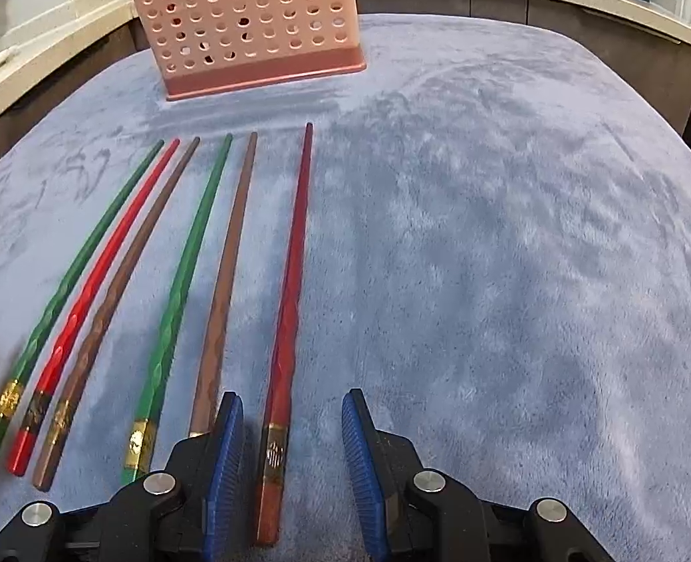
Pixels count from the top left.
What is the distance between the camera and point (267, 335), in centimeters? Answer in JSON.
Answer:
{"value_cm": 15.5}
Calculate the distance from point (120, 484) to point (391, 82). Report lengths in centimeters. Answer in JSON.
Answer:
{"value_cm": 31.7}
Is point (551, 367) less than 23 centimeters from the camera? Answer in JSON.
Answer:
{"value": true}
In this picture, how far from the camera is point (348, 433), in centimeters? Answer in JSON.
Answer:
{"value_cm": 11.4}
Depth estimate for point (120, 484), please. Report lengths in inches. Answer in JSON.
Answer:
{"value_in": 4.6}
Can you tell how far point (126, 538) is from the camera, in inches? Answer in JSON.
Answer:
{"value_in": 2.2}
